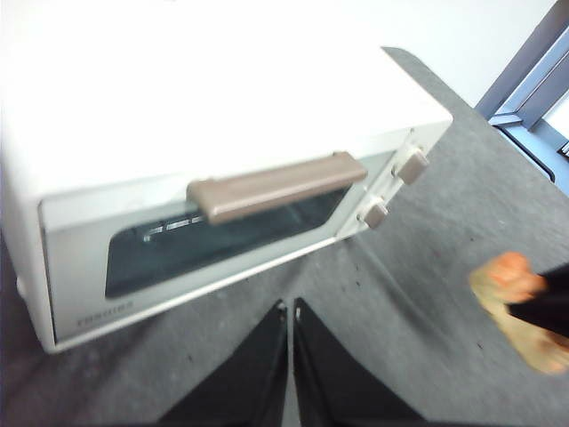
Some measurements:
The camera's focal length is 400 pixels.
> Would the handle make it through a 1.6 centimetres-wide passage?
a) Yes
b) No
b) No
